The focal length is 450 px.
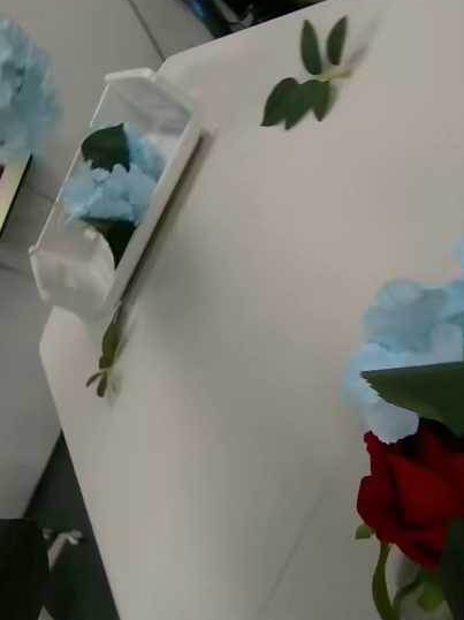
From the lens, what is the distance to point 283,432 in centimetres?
37.8

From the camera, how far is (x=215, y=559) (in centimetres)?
39.5

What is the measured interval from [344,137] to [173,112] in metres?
0.378

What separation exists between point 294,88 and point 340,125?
10.2 centimetres

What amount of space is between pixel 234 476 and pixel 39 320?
7.511ft

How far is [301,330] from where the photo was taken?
40.0 centimetres

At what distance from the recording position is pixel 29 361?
2.508m

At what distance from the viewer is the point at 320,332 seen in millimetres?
381

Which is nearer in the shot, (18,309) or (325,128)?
(325,128)

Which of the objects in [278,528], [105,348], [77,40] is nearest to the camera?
[278,528]

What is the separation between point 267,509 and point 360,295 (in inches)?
7.42

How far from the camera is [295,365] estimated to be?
0.392 m

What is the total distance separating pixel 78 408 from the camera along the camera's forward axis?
755mm

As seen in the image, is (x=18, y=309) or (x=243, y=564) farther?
(x=18, y=309)

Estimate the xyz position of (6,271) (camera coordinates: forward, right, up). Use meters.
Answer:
(2.242, -1.121, 0.192)

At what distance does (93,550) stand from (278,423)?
6.930 ft

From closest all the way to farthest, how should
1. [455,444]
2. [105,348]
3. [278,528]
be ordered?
[455,444] → [278,528] → [105,348]

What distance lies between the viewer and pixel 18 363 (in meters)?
2.481

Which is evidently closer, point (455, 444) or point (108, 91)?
point (455, 444)

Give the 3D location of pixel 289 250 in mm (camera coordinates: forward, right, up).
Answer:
(447, 57, 59)

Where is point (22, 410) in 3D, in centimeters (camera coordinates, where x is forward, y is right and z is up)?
(261.1, -121.1, -58.3)

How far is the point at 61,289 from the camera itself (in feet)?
2.333

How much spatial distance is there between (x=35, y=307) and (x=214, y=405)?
86.46 inches
